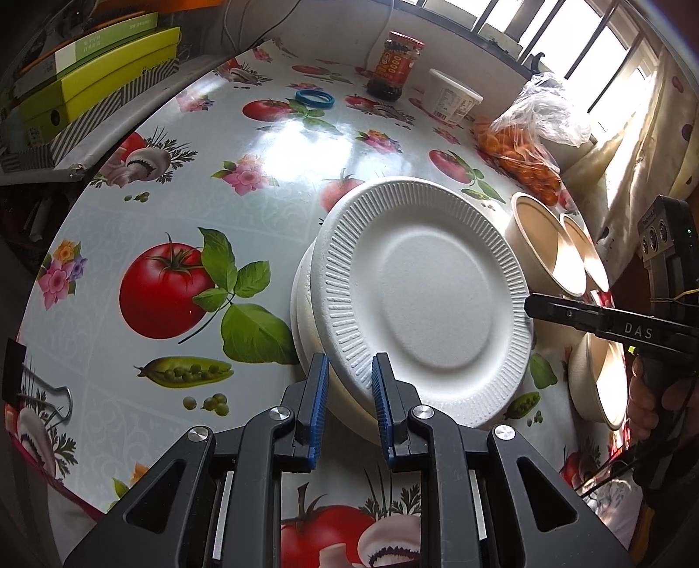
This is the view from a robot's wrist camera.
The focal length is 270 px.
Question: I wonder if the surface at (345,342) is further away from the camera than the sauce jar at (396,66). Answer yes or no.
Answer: No

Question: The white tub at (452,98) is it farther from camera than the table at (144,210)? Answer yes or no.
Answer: Yes

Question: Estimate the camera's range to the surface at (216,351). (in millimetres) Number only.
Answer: 134

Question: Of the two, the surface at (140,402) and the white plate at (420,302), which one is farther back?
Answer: white plate at (420,302)

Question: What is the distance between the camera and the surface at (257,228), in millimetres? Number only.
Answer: 179

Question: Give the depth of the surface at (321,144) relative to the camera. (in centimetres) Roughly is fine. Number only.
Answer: 25

